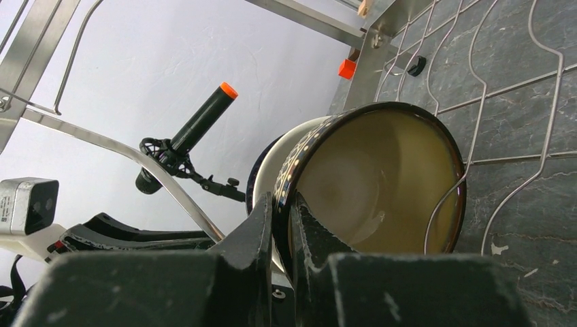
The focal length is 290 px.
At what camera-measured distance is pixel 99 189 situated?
67.2 centimetres

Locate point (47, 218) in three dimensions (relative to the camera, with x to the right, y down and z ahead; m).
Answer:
(-0.208, 0.047, 0.254)

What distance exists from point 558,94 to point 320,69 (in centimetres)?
57.4

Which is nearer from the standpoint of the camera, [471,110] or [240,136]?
[471,110]

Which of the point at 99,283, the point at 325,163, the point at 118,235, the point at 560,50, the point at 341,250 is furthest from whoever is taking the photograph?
the point at 118,235

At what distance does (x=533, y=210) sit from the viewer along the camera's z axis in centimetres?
16.7

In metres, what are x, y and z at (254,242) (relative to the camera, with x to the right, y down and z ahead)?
(-0.009, 0.022, 0.083)

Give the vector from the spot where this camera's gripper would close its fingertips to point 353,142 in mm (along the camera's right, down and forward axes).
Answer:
(38, -29, 12)

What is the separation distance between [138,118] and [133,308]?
28.26 inches

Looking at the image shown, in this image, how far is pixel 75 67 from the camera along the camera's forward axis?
62.4 centimetres

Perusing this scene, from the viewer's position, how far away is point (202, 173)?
2.311ft

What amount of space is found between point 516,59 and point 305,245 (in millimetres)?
234

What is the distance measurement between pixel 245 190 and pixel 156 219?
222 mm

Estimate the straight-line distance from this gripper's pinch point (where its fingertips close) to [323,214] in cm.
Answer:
3.4

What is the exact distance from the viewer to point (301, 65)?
703mm

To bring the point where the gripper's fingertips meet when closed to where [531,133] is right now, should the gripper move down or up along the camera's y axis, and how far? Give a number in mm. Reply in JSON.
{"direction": "up", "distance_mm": 36}

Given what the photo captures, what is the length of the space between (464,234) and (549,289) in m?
0.060

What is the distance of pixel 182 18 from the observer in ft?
2.114

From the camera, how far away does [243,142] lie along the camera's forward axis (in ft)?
2.328

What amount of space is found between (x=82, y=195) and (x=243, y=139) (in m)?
0.389

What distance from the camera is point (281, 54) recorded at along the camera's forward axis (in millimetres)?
692

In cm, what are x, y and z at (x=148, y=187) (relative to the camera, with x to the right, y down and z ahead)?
(-23.9, 3.9, 50.7)

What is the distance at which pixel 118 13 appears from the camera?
2.041ft

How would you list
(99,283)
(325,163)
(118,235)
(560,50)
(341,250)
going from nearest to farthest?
1. (99,283)
2. (341,250)
3. (325,163)
4. (560,50)
5. (118,235)

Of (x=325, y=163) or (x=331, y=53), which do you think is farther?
(x=331, y=53)

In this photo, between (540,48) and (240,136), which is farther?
(240,136)

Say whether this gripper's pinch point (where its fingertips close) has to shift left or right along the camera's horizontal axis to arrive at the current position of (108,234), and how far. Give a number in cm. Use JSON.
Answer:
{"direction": "left", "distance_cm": 16.5}
